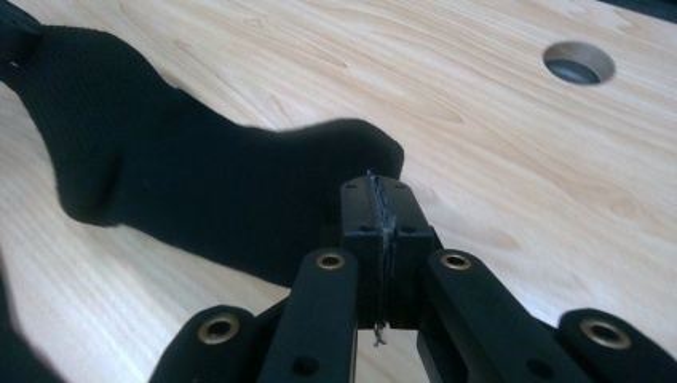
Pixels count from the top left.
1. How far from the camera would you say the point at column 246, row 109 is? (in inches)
10.0 inches
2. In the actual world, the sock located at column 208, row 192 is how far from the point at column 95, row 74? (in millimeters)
97 millimeters
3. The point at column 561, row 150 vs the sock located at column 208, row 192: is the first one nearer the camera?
no
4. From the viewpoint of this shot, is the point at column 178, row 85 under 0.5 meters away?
yes
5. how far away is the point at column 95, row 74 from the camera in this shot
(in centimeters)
19.6 centimeters
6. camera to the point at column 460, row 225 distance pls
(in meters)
0.198 meters
